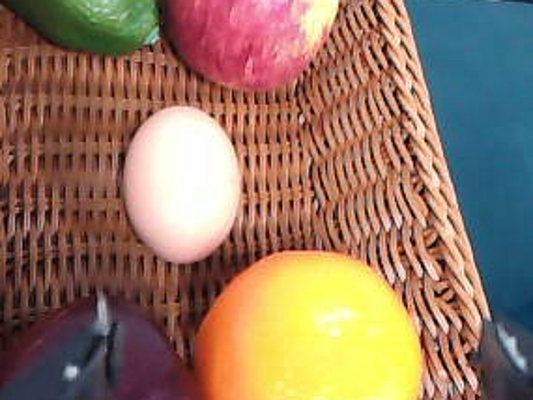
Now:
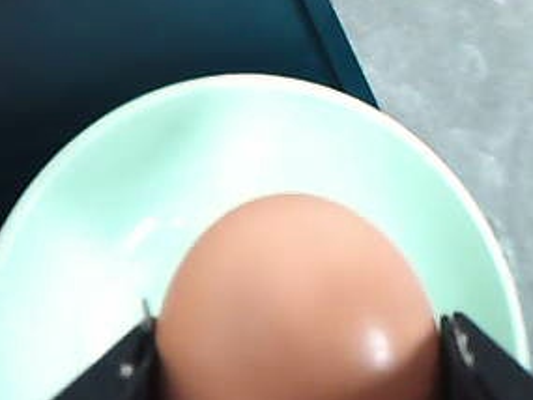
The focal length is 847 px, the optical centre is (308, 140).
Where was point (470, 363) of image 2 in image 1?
on the gripper
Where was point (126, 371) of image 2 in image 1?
on the gripper
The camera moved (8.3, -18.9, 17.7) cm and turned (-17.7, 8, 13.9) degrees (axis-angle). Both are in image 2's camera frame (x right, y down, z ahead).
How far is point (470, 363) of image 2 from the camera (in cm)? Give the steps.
In image 1: it moves with the camera, so can't triangulate
Depth by eye ≈ 10.9 cm
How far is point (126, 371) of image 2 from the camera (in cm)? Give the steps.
In image 1: it moves with the camera, so can't triangulate
Depth by eye ≈ 10.7 cm
